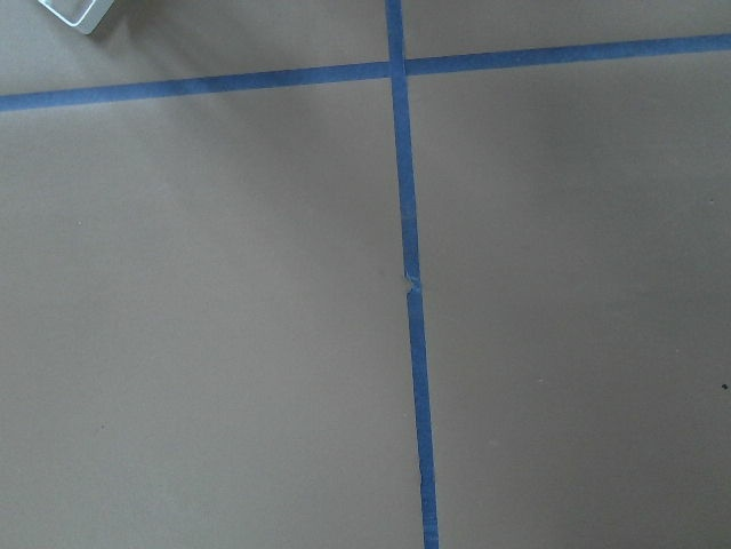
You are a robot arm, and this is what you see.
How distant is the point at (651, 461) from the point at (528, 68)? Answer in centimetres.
26.3 cm.

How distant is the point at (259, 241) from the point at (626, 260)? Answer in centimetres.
23.1 cm.

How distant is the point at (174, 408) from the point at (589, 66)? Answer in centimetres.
34.0 cm.

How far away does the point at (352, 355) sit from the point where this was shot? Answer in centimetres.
34.4 cm.

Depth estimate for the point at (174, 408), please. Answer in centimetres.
35.0 cm.

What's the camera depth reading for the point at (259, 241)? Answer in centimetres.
33.9 cm.

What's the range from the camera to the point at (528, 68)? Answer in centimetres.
32.4 cm.

